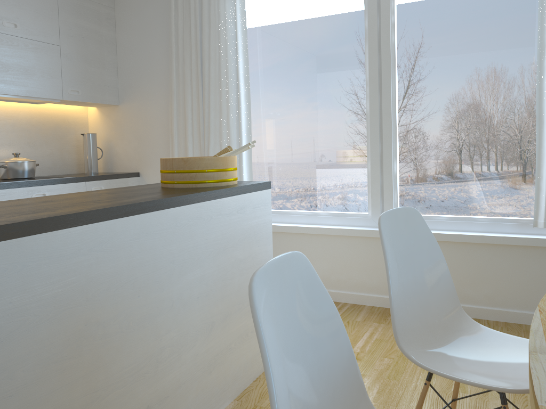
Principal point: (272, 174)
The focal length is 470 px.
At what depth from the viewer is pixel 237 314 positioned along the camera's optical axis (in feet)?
7.02

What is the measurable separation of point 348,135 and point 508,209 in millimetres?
1153

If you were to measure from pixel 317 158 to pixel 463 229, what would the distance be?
112 cm

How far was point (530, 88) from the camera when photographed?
2.89 m

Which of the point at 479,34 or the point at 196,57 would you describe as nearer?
the point at 479,34

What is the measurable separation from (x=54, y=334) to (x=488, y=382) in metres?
1.17

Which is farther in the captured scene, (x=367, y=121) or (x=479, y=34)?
(x=367, y=121)

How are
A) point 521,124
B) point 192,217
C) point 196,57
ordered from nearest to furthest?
point 192,217 < point 521,124 < point 196,57

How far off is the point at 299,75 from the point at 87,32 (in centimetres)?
182

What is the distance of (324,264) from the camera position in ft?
11.3

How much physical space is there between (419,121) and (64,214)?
249 cm

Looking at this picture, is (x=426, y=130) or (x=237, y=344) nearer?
(x=237, y=344)

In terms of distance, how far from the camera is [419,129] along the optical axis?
3.19 meters

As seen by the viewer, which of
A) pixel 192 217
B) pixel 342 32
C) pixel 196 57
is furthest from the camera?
pixel 196 57

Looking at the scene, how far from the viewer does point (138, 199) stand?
1.67 metres

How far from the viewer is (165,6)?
393 centimetres

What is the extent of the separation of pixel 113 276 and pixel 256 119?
7.92 feet

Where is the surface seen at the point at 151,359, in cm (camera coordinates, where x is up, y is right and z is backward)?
(-63, -42, -162)

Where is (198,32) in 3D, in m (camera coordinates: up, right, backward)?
(1.12, -0.59, -3.72)

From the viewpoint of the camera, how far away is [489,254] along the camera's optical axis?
9.70 feet

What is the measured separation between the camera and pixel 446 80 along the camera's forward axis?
3.09 m

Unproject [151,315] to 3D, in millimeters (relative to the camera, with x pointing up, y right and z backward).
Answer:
(-481, -417, -1616)

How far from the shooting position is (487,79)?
2987mm
